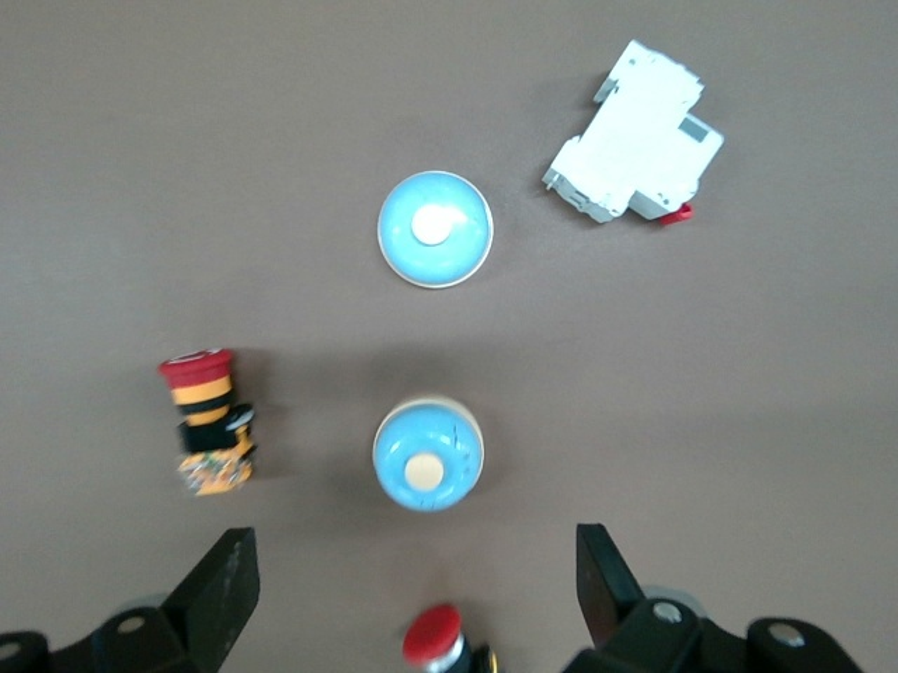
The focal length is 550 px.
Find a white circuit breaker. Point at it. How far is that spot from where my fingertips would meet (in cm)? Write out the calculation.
Where the fingertips would meet: pixel (416, 536), depth ≈ 16.4 cm
White circuit breaker: pixel (632, 133), depth ≈ 26.9 cm
Forward = object depth − fingertip depth = 26.9 − 16.4 = 10.5 cm
Right of the fingertips ≈ 10.0 cm
Down from the fingertips ≈ -16.2 cm
Total distance = √(forward² + right² + down²) = √(10.5² + 10.0² + (-16.2)²) = 21.7 cm
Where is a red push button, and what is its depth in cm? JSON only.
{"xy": [435, 638], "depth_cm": 30.8}
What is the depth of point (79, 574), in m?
0.34
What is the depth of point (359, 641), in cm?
33.6
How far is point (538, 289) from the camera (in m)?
0.31
